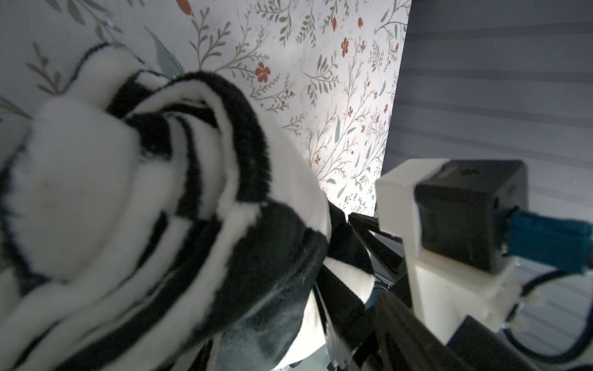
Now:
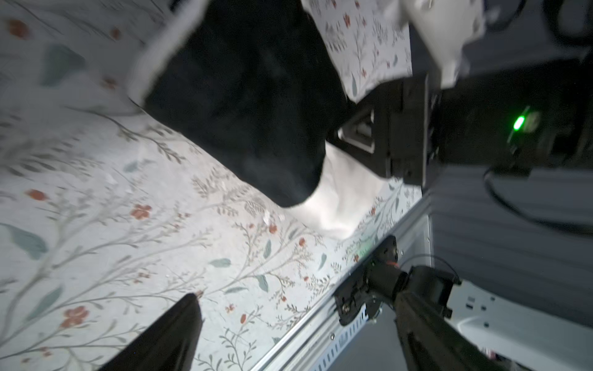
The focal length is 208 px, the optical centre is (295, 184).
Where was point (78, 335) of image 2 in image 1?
out of view
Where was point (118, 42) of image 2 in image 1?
out of view
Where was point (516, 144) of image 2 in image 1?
moved
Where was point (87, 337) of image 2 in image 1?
out of view
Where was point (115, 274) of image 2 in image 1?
out of view
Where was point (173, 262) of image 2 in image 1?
out of view
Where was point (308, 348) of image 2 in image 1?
out of view
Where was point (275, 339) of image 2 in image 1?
out of view
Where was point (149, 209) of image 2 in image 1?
out of view
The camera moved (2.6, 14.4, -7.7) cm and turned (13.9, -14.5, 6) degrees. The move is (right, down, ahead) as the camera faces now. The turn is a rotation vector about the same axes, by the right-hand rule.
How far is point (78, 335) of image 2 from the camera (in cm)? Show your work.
In image 1: out of view, so can't triangulate
Estimated depth ≈ 16.8 cm
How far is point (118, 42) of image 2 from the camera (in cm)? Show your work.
In image 1: out of view, so can't triangulate
Estimated depth ≈ 16.7 cm
